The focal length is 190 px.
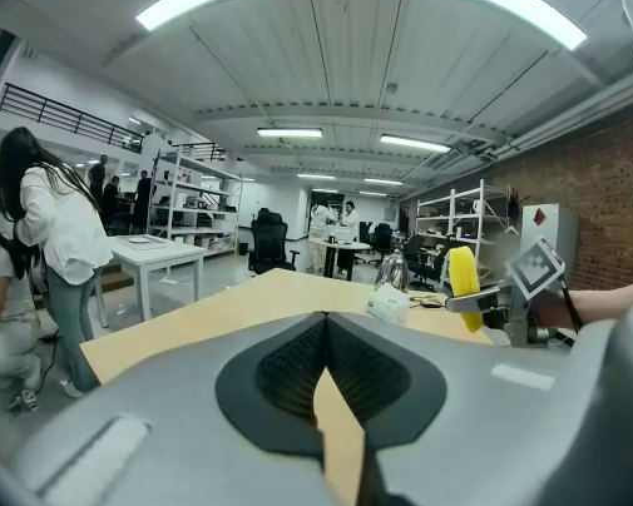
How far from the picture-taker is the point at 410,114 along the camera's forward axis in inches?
84.03

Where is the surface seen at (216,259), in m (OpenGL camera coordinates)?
(-2.068, -0.185, -3.685)

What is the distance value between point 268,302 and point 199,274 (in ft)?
3.152

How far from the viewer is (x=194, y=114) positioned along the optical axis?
258.5cm

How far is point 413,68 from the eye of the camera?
4.273 feet

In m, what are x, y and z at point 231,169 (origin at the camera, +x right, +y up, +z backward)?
(-2.126, 2.000, -4.126)

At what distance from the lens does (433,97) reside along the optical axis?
1686 mm

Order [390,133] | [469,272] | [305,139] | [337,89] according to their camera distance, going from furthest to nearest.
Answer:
[305,139] → [390,133] → [337,89] → [469,272]

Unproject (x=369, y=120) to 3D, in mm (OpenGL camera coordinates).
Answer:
(786, 1942, -2312)

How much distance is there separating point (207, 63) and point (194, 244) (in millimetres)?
2921

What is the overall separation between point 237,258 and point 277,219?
1956mm

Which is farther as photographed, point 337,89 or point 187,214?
point 187,214

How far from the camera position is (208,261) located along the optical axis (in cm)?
349.0

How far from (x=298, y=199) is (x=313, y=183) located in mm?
648

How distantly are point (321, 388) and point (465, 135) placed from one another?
11.484ft

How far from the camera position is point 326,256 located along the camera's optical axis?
9.519ft

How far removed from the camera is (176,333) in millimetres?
419

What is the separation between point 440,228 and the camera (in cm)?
416.0

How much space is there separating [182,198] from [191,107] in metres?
1.691

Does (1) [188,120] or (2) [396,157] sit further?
(2) [396,157]

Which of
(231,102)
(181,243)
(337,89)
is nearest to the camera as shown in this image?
(181,243)

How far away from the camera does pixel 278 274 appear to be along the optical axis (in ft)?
3.428

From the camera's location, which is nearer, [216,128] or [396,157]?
[216,128]
